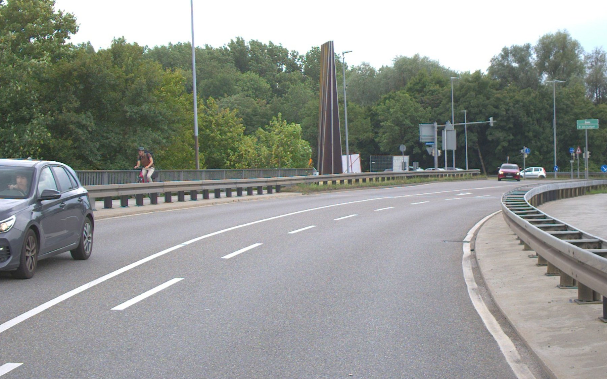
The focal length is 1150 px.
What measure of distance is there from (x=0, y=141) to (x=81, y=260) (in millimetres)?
29018

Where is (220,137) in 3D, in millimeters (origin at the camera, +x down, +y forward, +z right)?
(-2794, 62172, -4517)

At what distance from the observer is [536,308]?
11.4 meters

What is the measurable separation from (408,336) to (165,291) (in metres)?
3.77

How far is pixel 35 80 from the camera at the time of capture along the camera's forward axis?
145ft

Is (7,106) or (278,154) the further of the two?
(278,154)

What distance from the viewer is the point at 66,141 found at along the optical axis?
44394mm

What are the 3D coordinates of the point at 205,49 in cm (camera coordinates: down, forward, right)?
(-577, 4780, -408)

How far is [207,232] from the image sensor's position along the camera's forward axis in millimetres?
21806

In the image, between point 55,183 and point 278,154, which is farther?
point 278,154

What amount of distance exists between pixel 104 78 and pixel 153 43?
265 inches

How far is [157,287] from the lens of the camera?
43.2ft

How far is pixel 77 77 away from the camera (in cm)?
4706

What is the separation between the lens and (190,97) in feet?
164

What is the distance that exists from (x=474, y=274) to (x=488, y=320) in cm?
426

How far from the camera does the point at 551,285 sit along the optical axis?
13.0 m

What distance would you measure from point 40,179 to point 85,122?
29.9 meters

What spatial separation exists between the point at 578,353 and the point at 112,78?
39098 millimetres

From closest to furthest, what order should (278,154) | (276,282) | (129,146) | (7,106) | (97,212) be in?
(276,282) < (97,212) < (7,106) < (129,146) < (278,154)

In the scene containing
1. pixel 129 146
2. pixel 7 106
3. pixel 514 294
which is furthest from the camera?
pixel 129 146

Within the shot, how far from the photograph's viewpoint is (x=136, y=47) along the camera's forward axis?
171 ft

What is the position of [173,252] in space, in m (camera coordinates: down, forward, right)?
(0.96, 17.72, -2.01)

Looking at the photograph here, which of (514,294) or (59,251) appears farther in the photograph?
(59,251)
